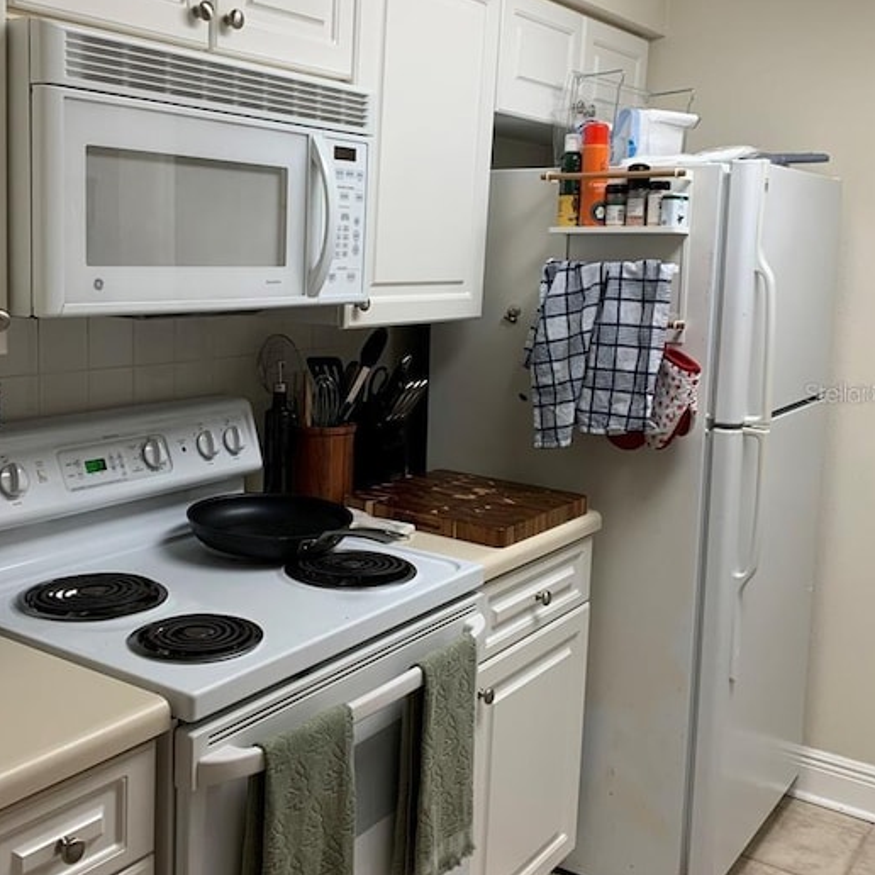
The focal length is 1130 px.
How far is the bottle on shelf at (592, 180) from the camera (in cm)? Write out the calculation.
Opposite edges: (596, 120), (593, 226)
Physical size ≈ 23.5 cm
Apparent size = √((596 − 593)² + (226 − 120)²) = 106 px
Distance = focal length × physical size / apparent size = 1130 × 23.5 / 106 = 250.5 cm
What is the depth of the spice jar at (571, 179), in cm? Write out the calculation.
Opposite edges: (572, 132), (567, 227)
Physical size ≈ 21.3 cm
Apparent size = √((572 − 567)² + (227 − 132)²) = 95 px
Distance = focal length × physical size / apparent size = 1130 × 21.3 / 95 = 253.4 cm
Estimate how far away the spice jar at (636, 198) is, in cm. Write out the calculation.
Opposite edges: (640, 163), (636, 226)
Physical size ≈ 13.7 cm
Apparent size = √((640 − 636)² + (226 − 163)²) = 63 px
Distance = focal length × physical size / apparent size = 1130 × 13.7 / 63 = 245.7 cm
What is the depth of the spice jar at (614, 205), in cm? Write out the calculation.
Opposite edges: (617, 183), (613, 226)
Physical size ≈ 9.5 cm
Apparent size = √((617 − 613)² + (226 − 183)²) = 43 px
Distance = focal length × physical size / apparent size = 1130 × 9.5 / 43 = 249.7 cm
